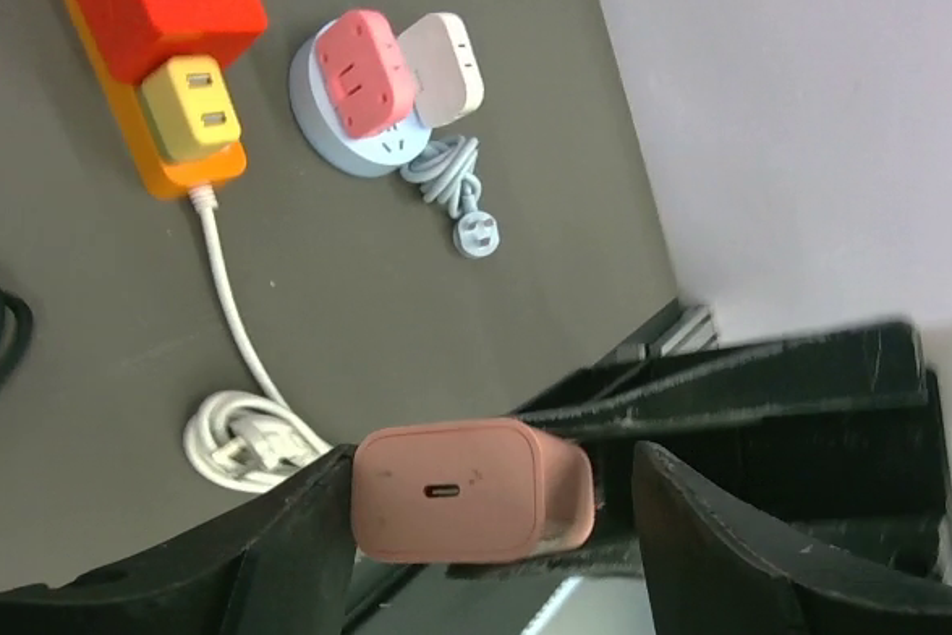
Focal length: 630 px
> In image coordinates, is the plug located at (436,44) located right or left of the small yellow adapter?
Right
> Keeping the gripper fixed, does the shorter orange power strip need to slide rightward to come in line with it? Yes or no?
Yes
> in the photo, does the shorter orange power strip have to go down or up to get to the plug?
Up
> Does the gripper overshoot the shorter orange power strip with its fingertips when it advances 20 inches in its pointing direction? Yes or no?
Yes
